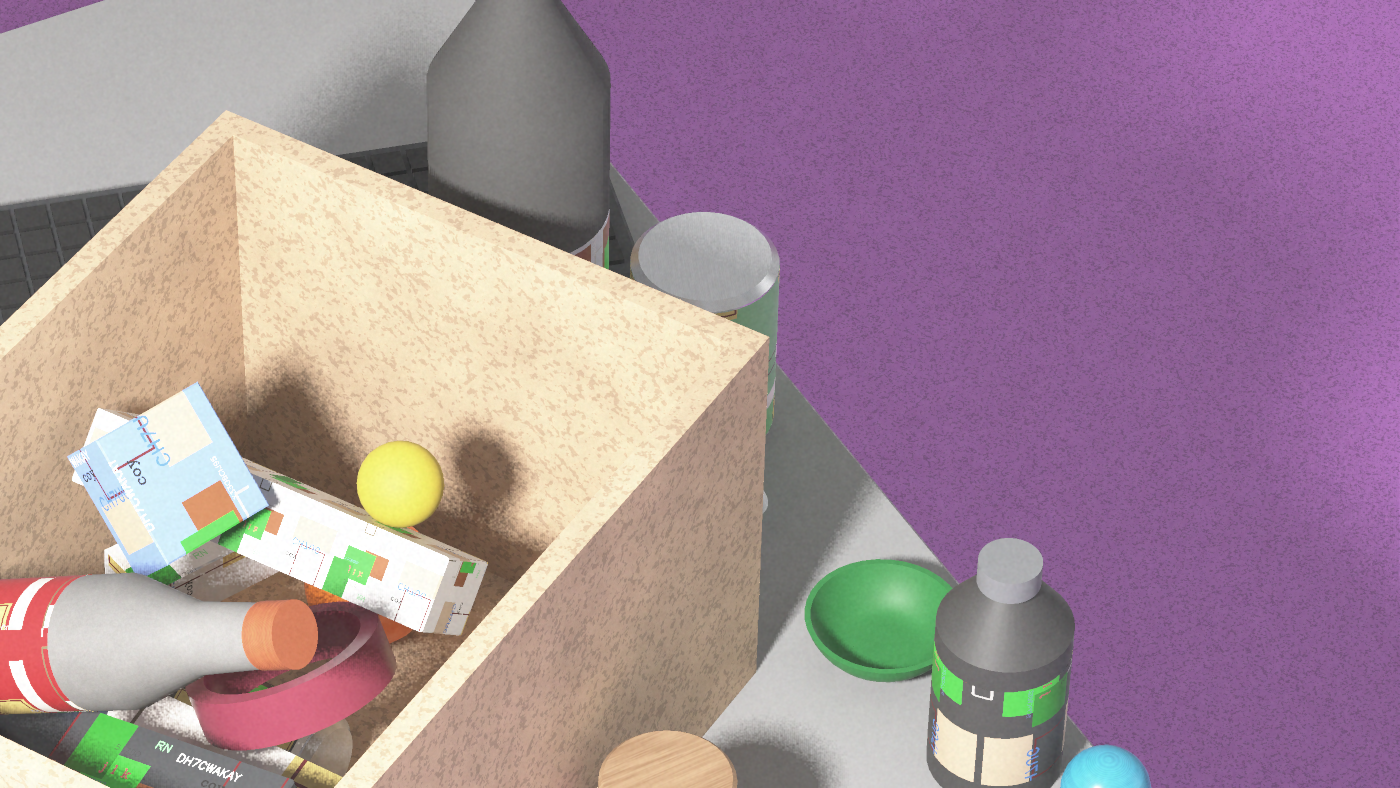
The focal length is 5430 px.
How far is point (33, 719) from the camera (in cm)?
247.7
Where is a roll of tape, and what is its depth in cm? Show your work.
Location: (304, 696)
Edge pixels: (207, 740), (382, 626)
Span in the image = √((382 − 207)² + (740 − 626)²) = 209 px
True span ≈ 9.4 cm
Distance = focal length × true span ÷ span in the image = 5430 × 9.4 ÷ 209 = 244.2 cm
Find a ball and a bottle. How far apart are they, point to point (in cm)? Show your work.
Ball: pixel (400, 484), depth ≈ 246.0 cm
Bottle: pixel (133, 641), depth ≈ 233.8 cm
Gap across the image ≈ 12.7 cm
Depth gap = 246.0 − 233.8 = 12.2 cm
Straight-line distance = √(gap across the image² + depth gap²) = √(12.7² + 12.2²) = 17.6 cm
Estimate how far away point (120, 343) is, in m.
2.552
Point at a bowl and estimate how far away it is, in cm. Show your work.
Location: (876, 618)
Edge pixels: (806, 601), (934, 633)
Span in the image = √((934 − 806)² + (633 − 601)²) = 132 px
True span ≈ 6.5 cm
Distance = focal length × true span ÷ span in the image = 5430 × 6.5 ÷ 132 = 267.4 cm
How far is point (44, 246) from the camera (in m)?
2.817
